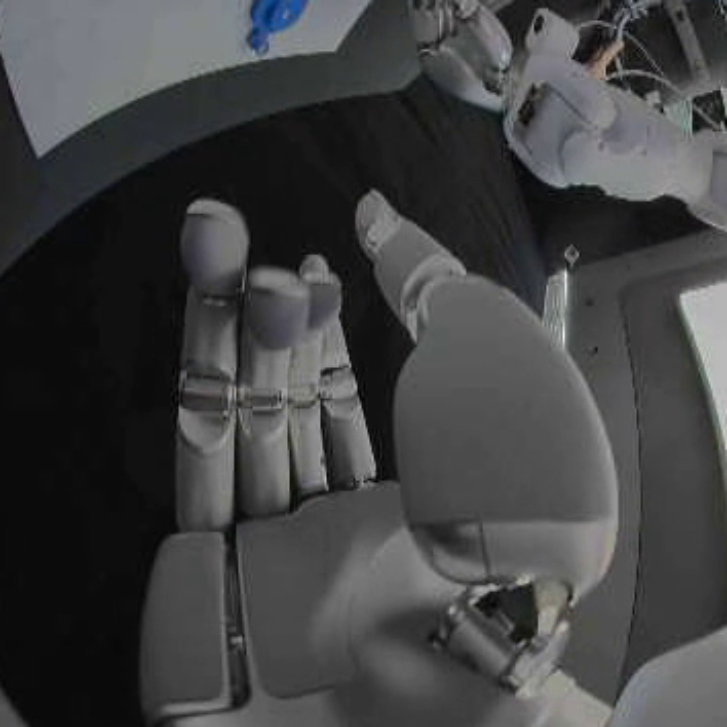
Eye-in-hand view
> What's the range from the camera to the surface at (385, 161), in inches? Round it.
Estimated at 42in.
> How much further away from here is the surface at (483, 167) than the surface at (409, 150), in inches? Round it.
I'd say 19in.
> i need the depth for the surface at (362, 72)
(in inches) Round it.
Looks like 16in.
